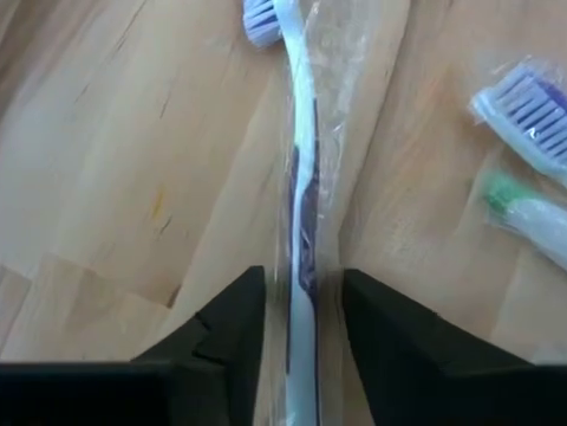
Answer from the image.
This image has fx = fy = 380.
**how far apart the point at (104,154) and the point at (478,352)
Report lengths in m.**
0.110 m

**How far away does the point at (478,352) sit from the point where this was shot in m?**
0.062 m

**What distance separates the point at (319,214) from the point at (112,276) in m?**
0.064 m

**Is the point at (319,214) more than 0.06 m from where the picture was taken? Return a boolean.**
true

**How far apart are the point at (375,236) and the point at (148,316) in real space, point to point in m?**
0.070 m

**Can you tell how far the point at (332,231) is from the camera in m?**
0.111 m

